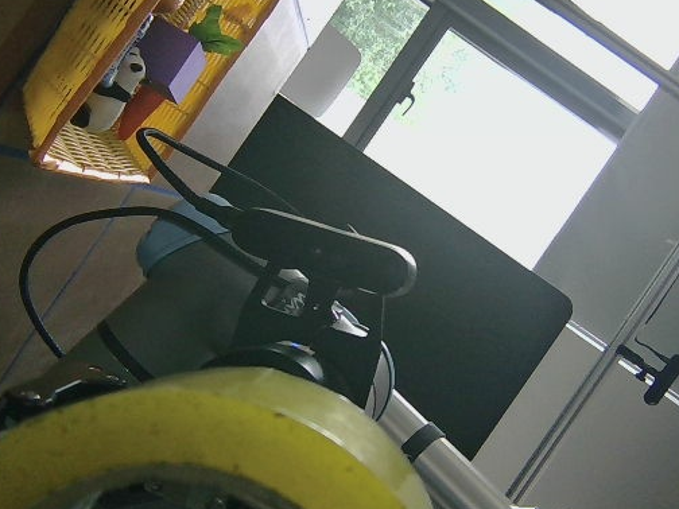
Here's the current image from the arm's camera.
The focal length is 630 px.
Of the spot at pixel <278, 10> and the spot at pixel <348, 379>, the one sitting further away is the spot at pixel <278, 10>.
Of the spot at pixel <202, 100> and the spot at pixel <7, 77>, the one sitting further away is the spot at pixel <202, 100>.
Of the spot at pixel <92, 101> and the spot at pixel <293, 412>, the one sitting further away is the spot at pixel <92, 101>.
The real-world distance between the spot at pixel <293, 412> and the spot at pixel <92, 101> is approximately 0.550 m.
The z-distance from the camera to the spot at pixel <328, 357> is 0.312 m.
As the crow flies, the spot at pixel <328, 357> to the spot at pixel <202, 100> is 0.566 m.
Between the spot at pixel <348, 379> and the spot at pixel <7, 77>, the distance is 0.420 m.
